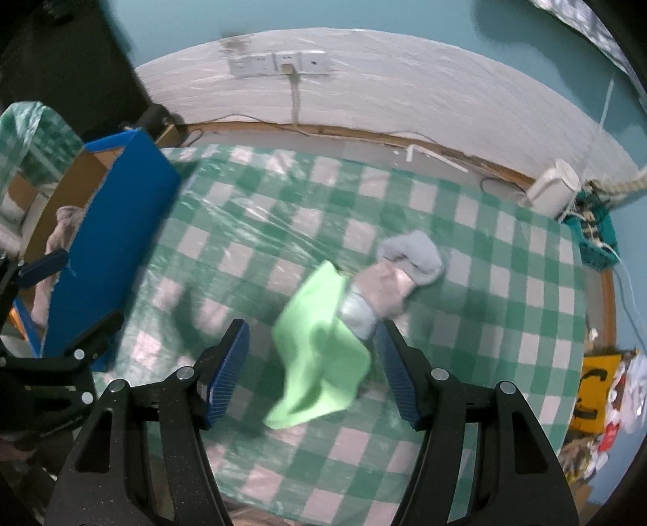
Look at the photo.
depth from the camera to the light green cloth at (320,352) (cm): 17.4
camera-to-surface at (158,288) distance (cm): 24.6
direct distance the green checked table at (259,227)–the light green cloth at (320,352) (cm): 16.0
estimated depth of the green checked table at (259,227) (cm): 27.5
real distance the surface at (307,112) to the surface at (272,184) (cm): 64.4
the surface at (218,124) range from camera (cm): 89.6
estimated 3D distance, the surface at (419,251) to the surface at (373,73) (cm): 64.4
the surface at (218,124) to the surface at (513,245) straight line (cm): 108.8
